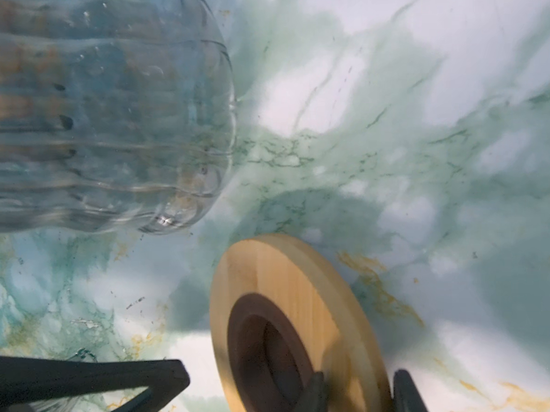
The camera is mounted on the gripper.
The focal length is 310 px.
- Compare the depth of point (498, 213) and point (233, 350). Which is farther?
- Point (233, 350) is further away.
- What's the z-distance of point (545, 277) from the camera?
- It's about 3.1 inches away.
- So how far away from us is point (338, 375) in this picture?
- Depth: 3.5 inches.
